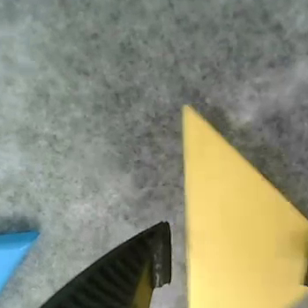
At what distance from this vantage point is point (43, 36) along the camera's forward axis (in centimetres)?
11.8

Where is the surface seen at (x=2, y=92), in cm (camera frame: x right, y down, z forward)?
(-4.5, -1.8, 12.6)

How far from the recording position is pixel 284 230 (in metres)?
0.107

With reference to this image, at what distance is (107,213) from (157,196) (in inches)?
0.73

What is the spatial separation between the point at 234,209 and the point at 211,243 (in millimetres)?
12

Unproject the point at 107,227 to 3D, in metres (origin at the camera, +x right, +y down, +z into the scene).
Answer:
(-0.016, 0.025, 0.136)

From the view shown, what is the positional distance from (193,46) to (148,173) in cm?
4.1

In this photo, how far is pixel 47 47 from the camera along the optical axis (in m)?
0.119

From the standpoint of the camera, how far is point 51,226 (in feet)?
0.458

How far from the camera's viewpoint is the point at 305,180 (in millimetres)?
118

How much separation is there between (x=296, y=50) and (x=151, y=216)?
0.220 feet

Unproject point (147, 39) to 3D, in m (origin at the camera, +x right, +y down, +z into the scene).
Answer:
(-0.002, -0.032, 0.114)

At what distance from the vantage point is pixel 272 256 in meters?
0.109

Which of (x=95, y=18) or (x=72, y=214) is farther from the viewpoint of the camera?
(x=72, y=214)

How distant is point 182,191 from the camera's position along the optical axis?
0.127 meters

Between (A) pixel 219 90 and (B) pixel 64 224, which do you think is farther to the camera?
(B) pixel 64 224

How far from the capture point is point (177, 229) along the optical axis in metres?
0.132

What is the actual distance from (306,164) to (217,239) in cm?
3.5

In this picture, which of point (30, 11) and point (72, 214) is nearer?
point (30, 11)

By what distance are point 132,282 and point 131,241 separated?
0.046 feet

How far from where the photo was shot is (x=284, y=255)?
108mm
